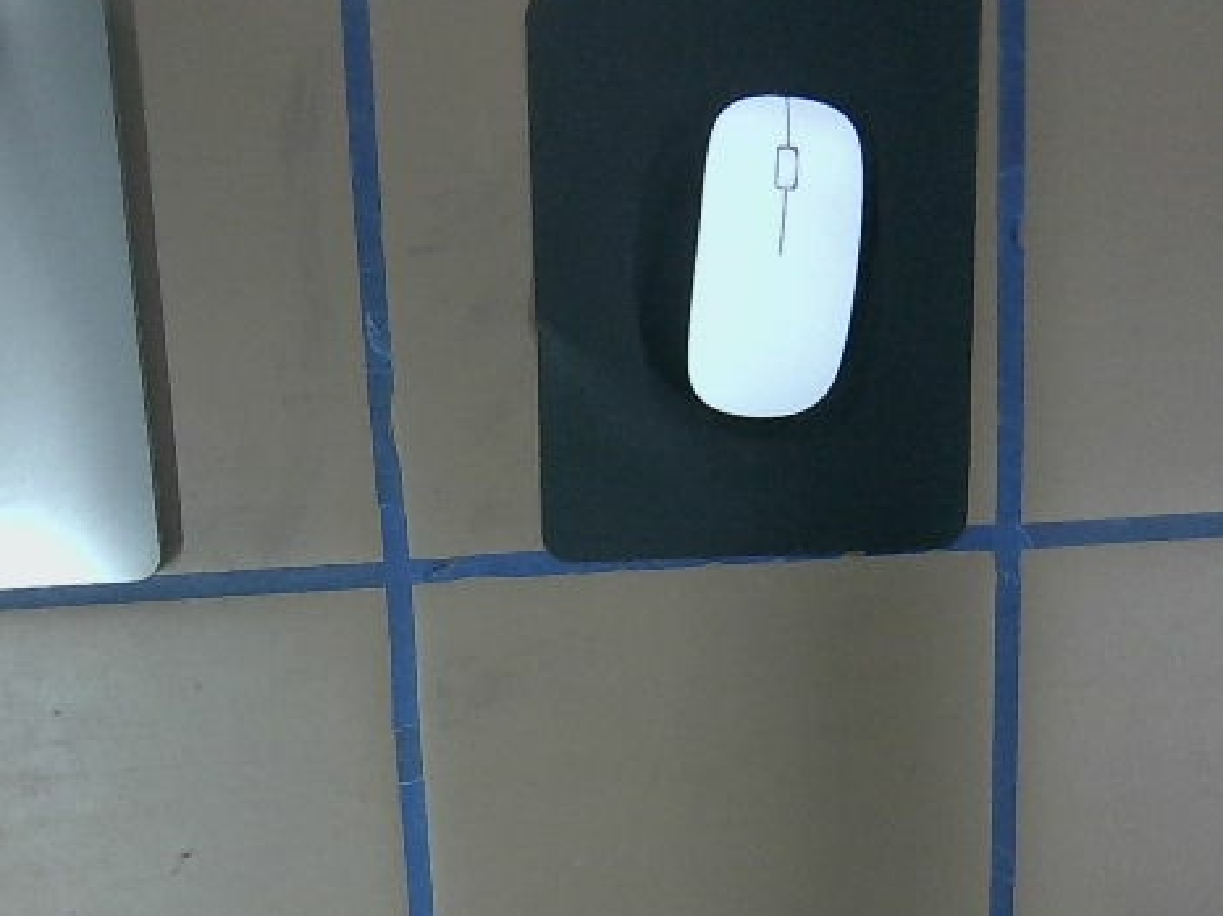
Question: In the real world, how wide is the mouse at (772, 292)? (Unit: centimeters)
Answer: 5.7

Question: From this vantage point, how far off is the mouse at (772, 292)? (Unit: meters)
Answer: 0.435

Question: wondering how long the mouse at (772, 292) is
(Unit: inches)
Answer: 4.4

